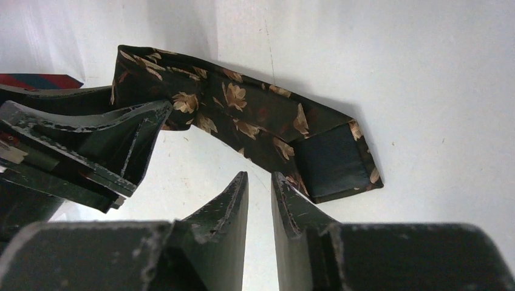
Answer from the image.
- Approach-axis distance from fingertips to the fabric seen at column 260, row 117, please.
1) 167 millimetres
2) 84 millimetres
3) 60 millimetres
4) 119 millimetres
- 2) 84 millimetres
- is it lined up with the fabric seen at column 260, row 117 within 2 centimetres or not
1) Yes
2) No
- 2) No
